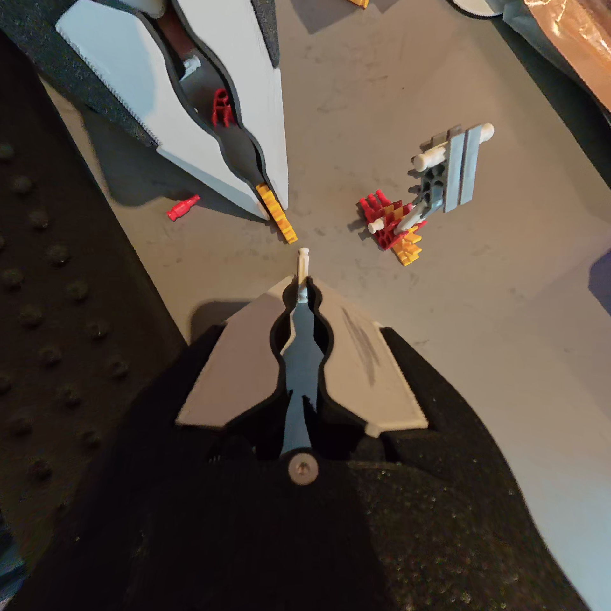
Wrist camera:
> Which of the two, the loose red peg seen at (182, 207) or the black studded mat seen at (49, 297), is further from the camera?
the loose red peg
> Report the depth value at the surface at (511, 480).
I'd say 5.4 cm.
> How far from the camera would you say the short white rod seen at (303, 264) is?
15.2 cm, roughly.
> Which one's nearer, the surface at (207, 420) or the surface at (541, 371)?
The surface at (207, 420) is nearer the lens.
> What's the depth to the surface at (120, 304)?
Maybe 12.8 cm.
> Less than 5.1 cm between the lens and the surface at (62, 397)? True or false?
False
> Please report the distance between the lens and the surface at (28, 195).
Roughly 13.2 cm from the viewpoint.
